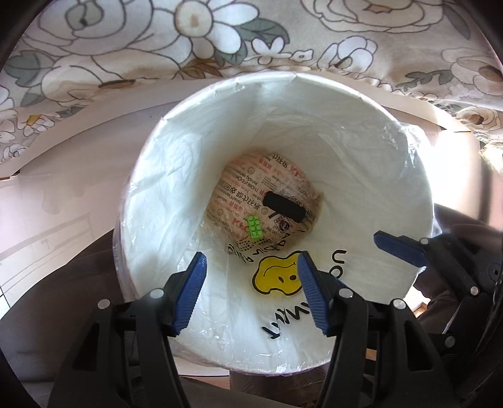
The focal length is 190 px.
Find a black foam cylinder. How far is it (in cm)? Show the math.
Pixel: (284, 209)
Edge pixels: (264, 196), (305, 217)
Apparent size = sqrt((305 - 264)**2 + (217 - 196)**2) = 46 px
True size ~ 9.2 cm
Depth = focal length * true size / apparent size = 190 * 9.2 / 46 = 38.0 cm
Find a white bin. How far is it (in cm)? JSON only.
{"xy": [393, 176], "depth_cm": 12.2}
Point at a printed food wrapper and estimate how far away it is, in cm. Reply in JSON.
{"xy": [248, 185], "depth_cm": 36.8}
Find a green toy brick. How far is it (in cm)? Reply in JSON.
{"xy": [255, 228], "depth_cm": 38.0}
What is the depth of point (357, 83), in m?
0.118
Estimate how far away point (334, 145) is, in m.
0.170
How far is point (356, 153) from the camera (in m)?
0.144
